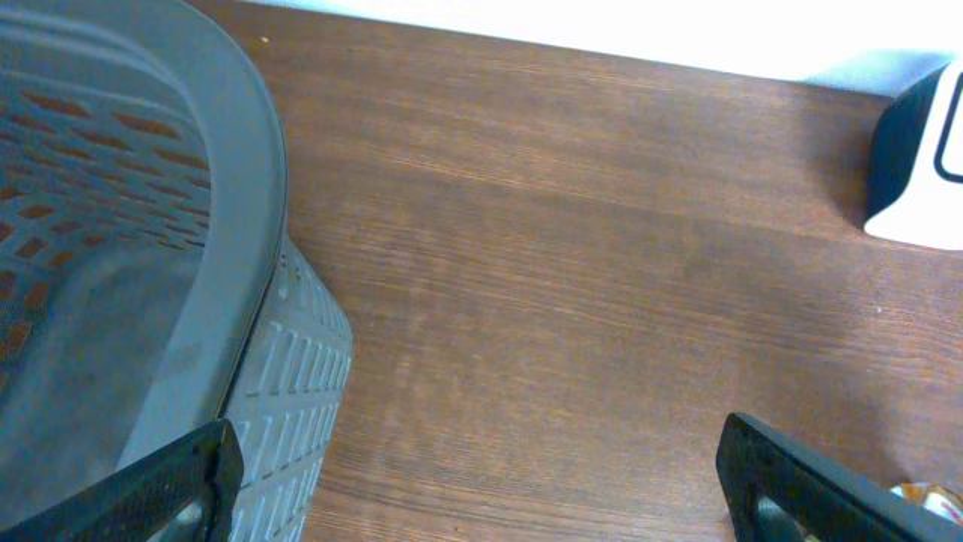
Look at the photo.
Input: In the photo, does the grey perforated plastic basket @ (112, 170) appear to the left of the hand?
Output: Yes.
Input: Up or down, and how much, to bring the fingers in line with the grey perforated plastic basket in the wrist camera picture? Reply in plain English.
Output: That's 0.6 cm up, gripper frame.
Input: What is the depth gap between the gripper fingertips and the grey perforated plastic basket, along the approach direction only? Reply in plain English.
Output: Around 19.1 cm to go.
